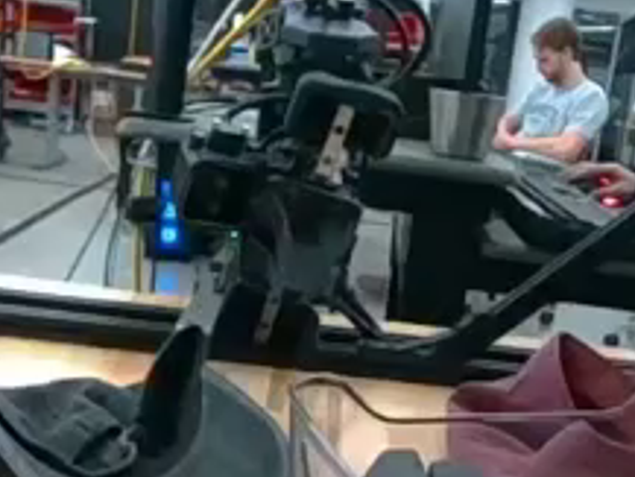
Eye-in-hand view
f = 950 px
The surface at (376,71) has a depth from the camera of 0.597 m.
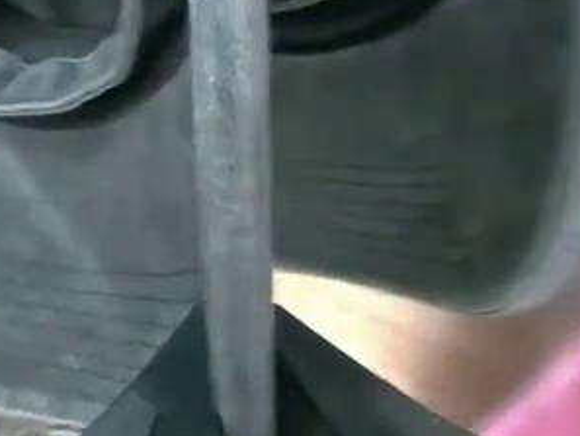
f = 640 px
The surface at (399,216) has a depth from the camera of 0.187 m.
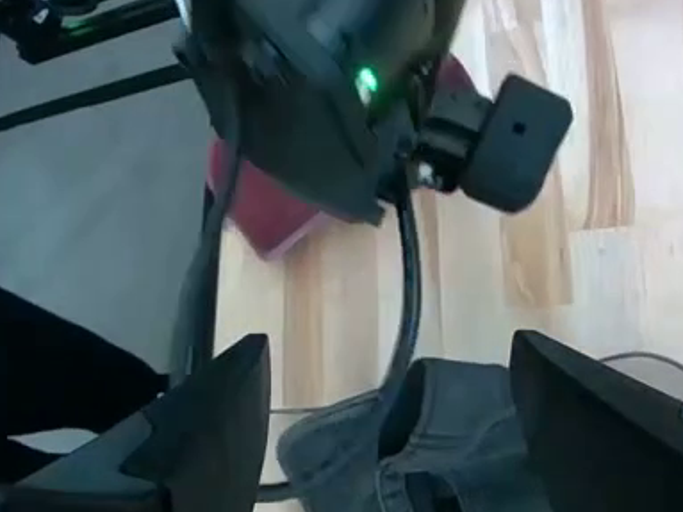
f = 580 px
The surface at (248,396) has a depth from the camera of 0.087 m.
